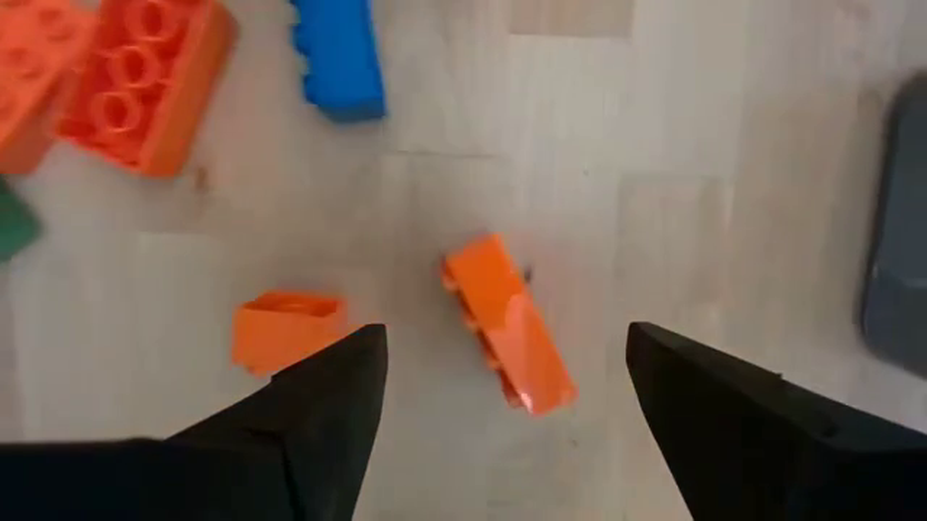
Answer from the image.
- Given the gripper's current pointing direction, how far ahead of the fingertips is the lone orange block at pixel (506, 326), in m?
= 0.043
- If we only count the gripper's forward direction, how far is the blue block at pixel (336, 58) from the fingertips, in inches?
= 2.4
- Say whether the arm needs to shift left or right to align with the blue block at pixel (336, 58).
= left
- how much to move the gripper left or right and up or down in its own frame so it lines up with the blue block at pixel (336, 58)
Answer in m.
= 0.051 left, 0.064 up
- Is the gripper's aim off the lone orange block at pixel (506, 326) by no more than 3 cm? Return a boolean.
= True
